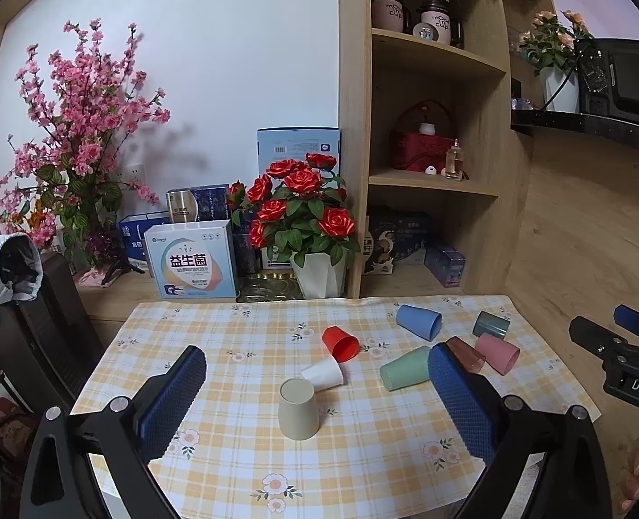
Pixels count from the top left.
### What depth does the camera see the spot at pixel column 131, row 161 at (metres)?
0.841 metres

### Estimate how far the beige cup @ column 298, row 408 lies from the checked tablecloth @ column 340, row 471 in the physical scene. (in metres)
0.126 metres

### Depth reading at the beige cup @ column 298, row 408 (metres)?
0.348 metres

### Distance of the checked tablecloth @ column 340, row 471 from the lens (metres)?
0.324 metres

### In three-dimensional space, how far apart are the spot at pixel column 209, row 390 and the spot at pixel column 274, row 224 (metres)?
0.377 metres

### Measure how far the spot at pixel column 187, row 469 and the spot at pixel column 467, row 56 are from each other. (in metres)
1.029 metres

### Is the spot at pixel column 209, row 390 less than 0.25 metres from the camera? Answer yes or no.
No

### Checking: how far is the spot at pixel column 362, row 347 from my camera right now (metres)?
0.586 metres

